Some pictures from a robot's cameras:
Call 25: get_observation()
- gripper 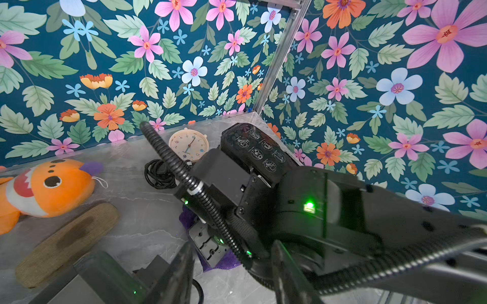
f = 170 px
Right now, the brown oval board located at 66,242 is 40.4 centimetres from the gripper tips.
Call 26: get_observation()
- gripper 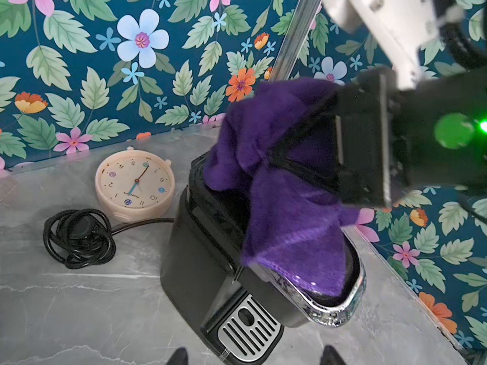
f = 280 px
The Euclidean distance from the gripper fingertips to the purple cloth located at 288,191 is 10.8 centimetres.
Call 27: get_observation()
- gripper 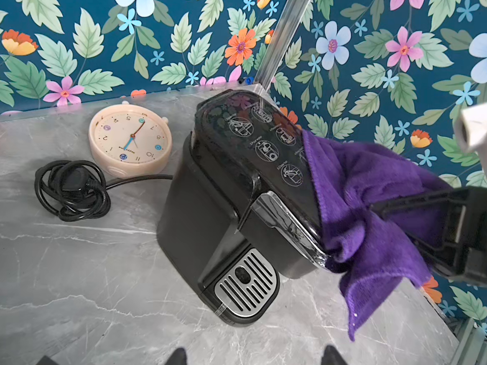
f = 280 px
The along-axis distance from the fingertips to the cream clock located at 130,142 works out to 38.6 centimetres.
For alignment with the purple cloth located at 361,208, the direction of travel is right.
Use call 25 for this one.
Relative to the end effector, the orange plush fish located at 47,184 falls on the left.
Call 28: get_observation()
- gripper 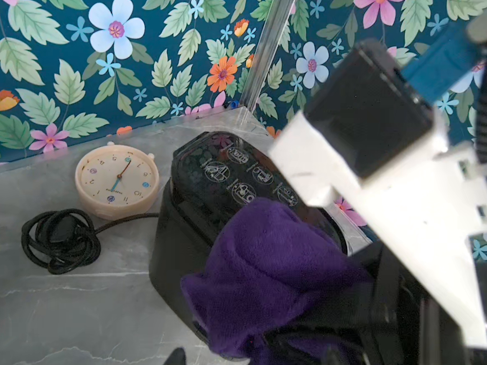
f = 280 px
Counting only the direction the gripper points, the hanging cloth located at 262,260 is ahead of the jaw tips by 4.6 centimetres.
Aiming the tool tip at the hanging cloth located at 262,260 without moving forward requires 0.1 centimetres right and 0.3 centimetres up.
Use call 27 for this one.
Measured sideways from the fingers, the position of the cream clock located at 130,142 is 21.1 centimetres left.
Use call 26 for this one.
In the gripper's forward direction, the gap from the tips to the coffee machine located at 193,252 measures 18.9 centimetres.
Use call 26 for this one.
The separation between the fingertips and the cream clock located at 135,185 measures 44.0 centimetres.
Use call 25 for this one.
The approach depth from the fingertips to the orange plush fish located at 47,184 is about 19.3 centimetres.
